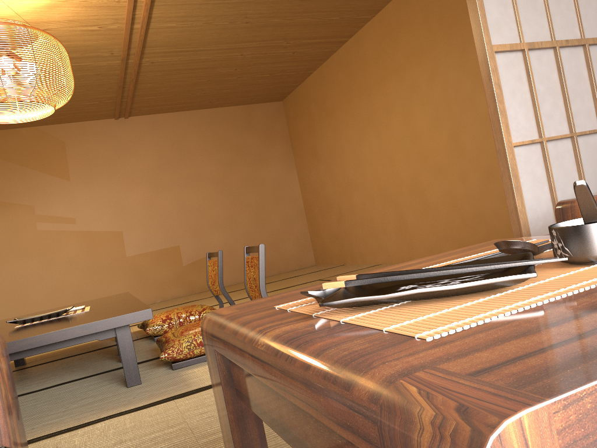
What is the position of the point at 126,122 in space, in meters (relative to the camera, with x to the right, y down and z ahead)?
(-2.28, -1.48, 6.88)

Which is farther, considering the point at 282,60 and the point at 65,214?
the point at 65,214

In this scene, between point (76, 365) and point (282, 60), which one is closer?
point (76, 365)

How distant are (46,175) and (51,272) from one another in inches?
47.8

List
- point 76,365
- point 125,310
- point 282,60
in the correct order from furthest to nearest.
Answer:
1. point 282,60
2. point 76,365
3. point 125,310

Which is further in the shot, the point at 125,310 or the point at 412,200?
the point at 412,200

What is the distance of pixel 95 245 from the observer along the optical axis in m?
6.64

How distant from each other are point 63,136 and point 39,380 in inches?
169

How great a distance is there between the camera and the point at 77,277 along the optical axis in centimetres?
654

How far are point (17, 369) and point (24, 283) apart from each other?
2.96 meters

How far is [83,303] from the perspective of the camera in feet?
12.9

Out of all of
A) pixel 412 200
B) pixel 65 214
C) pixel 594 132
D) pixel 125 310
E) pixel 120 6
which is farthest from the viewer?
pixel 65 214

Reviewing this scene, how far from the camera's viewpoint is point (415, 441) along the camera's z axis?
223mm

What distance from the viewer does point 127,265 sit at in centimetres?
676

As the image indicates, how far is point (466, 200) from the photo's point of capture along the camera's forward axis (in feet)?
14.5

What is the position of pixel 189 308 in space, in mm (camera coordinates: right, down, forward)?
(-819, 558, 3875)

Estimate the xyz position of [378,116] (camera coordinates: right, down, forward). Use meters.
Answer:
(0.83, -1.24, 5.42)

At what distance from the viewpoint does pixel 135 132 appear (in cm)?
691

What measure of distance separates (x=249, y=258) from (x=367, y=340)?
285 cm

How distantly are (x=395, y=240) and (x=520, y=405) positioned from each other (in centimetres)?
544

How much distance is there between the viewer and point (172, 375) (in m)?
2.56

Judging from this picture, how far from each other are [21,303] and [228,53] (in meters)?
3.90

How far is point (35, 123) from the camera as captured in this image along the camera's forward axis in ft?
20.8
